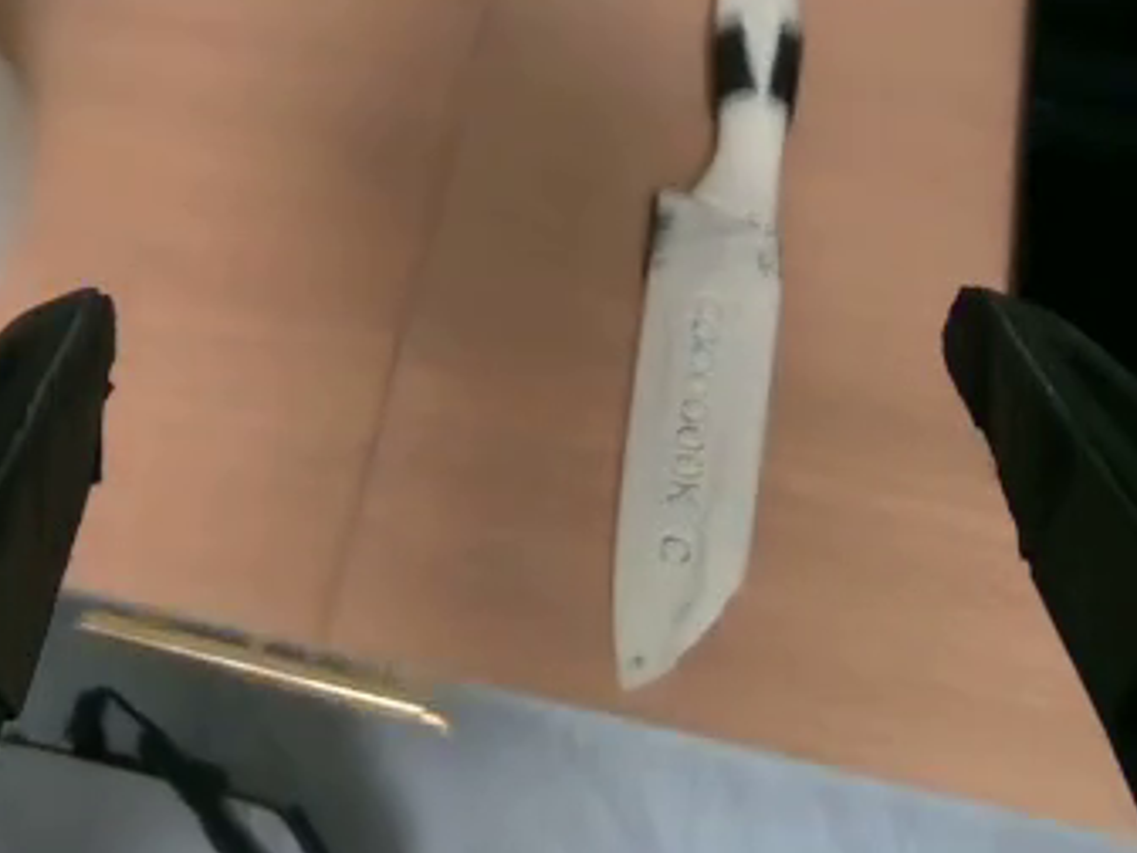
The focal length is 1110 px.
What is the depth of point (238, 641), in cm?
32.0
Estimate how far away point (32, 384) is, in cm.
10.3
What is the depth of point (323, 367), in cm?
34.4
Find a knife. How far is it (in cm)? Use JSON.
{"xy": [698, 424], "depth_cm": 32.0}
